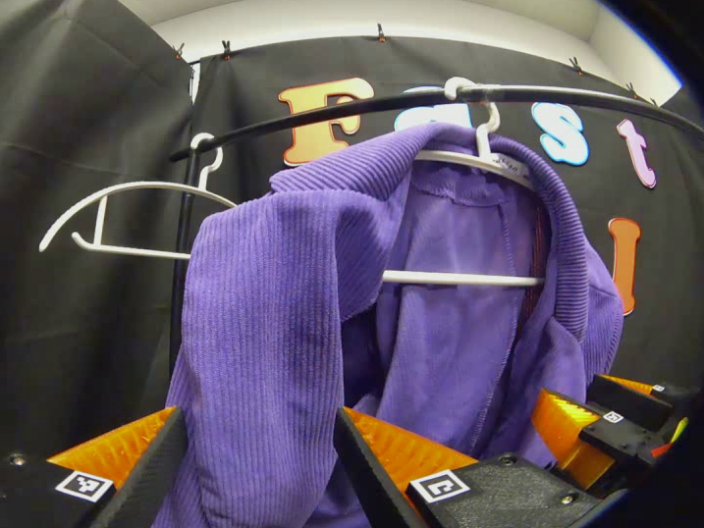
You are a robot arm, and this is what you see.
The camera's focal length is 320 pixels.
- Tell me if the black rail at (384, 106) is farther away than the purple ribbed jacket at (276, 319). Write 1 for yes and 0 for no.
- 1
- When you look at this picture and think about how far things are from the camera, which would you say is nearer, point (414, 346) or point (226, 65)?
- Point (414, 346)
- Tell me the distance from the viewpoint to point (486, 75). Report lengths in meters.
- 0.750 m
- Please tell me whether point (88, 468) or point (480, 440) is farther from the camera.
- Point (480, 440)
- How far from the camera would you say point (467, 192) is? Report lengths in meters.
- 0.228 m
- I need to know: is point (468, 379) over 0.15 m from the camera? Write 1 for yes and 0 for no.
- 1
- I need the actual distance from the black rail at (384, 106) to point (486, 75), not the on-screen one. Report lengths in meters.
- 0.809 m
